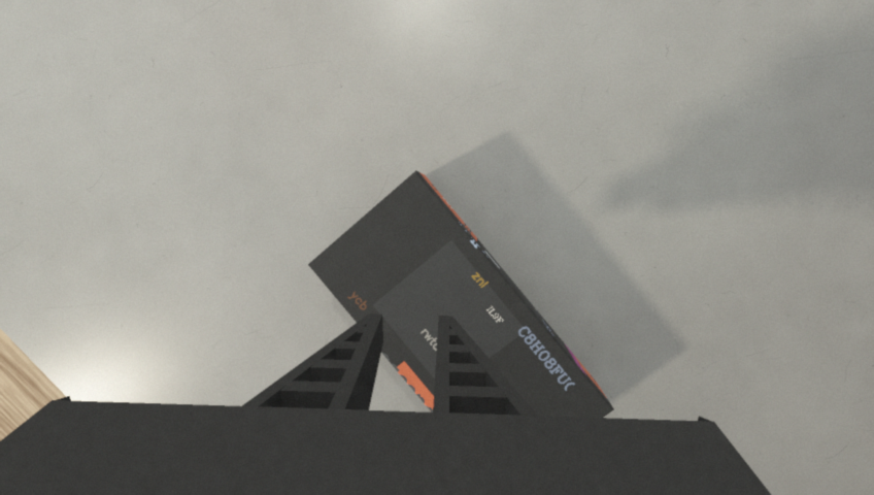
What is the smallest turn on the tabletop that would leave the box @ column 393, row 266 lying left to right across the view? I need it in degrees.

About 50°

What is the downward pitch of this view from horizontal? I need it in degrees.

About 82°

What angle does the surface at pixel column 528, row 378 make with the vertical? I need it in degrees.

About 90°

